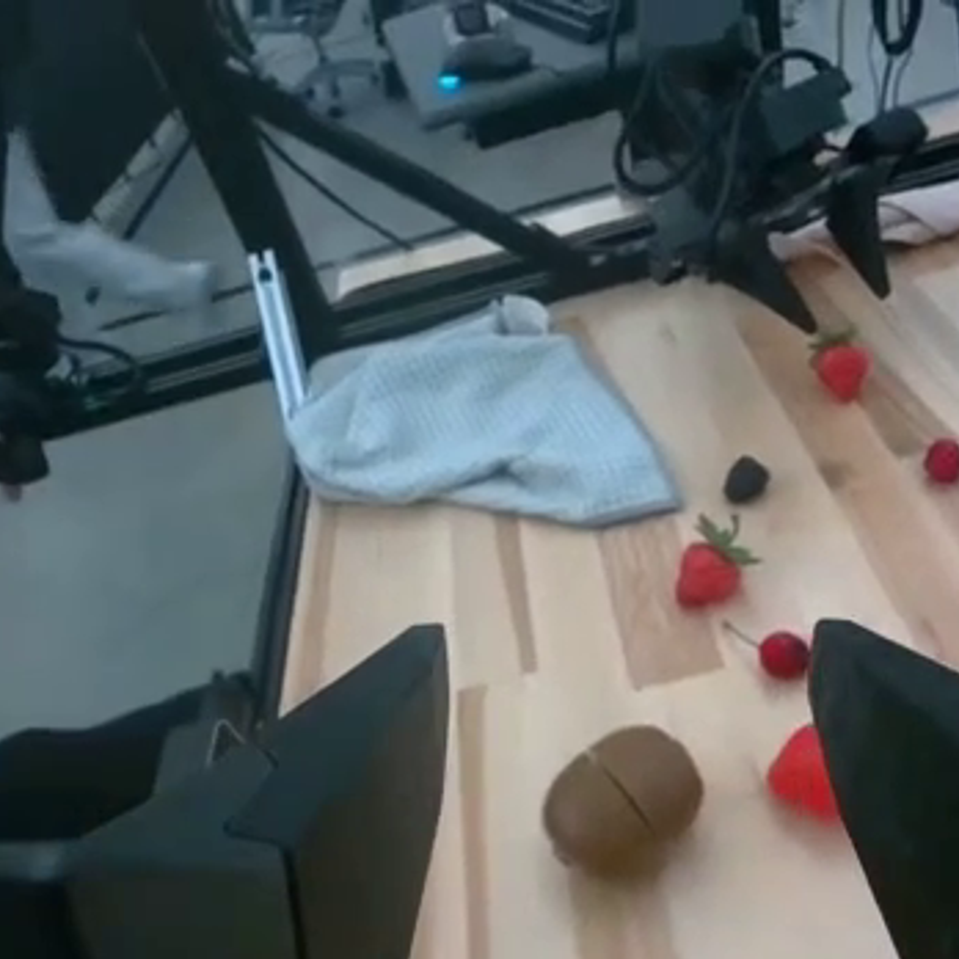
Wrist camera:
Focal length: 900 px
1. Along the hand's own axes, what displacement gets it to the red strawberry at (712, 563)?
0.072 m right, 0.131 m down and 0.316 m forward
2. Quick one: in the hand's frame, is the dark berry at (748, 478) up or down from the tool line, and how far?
0.108 m down
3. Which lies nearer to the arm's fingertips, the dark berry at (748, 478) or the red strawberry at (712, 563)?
The red strawberry
